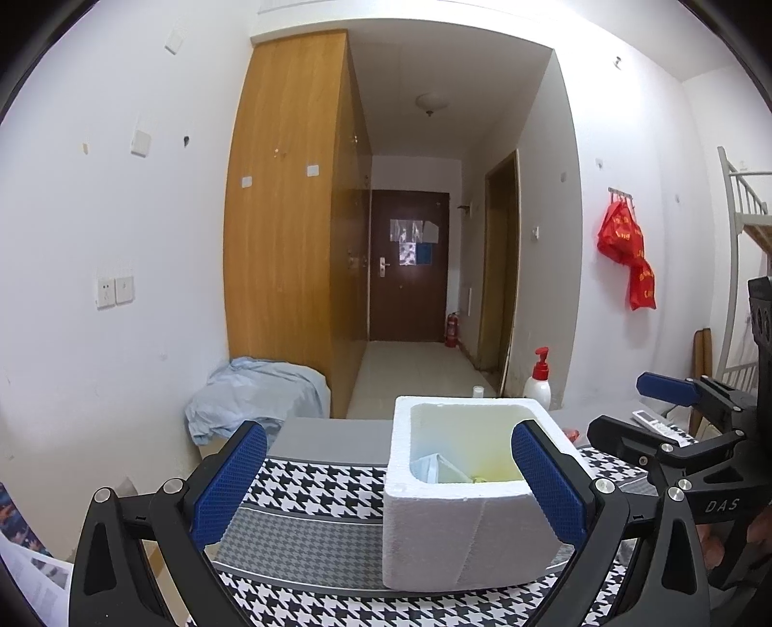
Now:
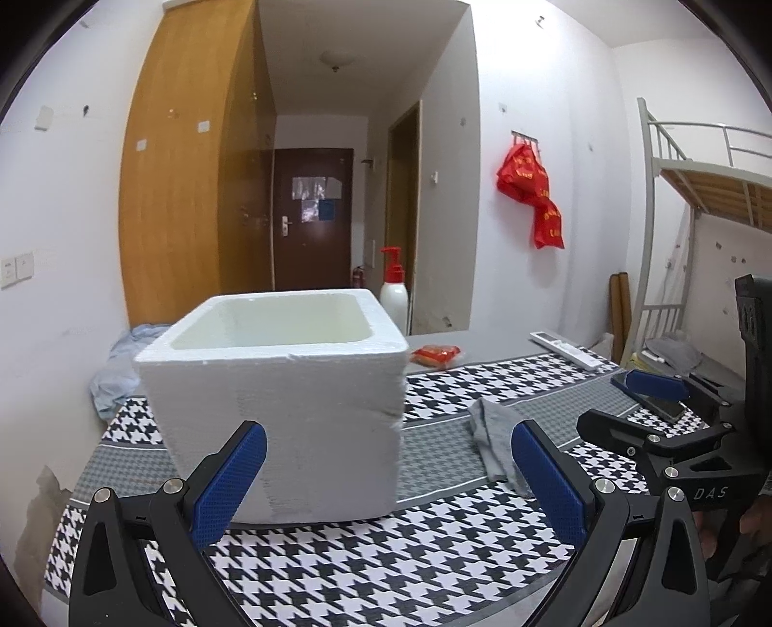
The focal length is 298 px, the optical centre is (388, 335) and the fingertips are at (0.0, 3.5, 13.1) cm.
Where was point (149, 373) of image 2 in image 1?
[403, 505]
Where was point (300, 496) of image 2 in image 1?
[485, 572]
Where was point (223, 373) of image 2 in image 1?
[477, 506]
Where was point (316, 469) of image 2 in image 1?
[508, 555]
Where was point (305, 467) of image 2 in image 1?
[501, 555]
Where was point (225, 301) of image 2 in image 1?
[418, 405]
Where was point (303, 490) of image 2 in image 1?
[489, 569]
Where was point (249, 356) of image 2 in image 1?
[499, 494]
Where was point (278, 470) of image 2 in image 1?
[480, 559]
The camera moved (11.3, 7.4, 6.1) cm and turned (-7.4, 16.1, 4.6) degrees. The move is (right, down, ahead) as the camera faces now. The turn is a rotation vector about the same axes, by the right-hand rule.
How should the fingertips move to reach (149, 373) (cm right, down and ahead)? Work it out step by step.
Same point in image 1: (403, 505)
Lens distortion: too large to triangulate
Depth ≈ 13.8 cm
Right of the camera ≈ -14.7 cm
Down from the camera ≈ 2.3 cm
Offset = (right, down, depth) - fingertips = (-14.7, 2.3, 13.8) - (0.0, 3.5, 13.1) = (-14.7, -1.2, 0.7) cm
Would closing now pinch that exact spot? no
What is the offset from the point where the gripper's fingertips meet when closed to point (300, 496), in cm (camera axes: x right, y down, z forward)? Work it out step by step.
Same point in image 1: (485, 572)
Lens distortion: too large to triangulate
Depth ≈ 19.6 cm
Right of the camera ≈ -6.7 cm
Down from the camera ≈ 12.3 cm
Offset = (right, down, depth) - fingertips = (-6.7, 12.3, 19.6) - (0.0, 3.5, 13.1) = (-6.7, 8.8, 6.5) cm
Would closing now pinch that exact spot? no
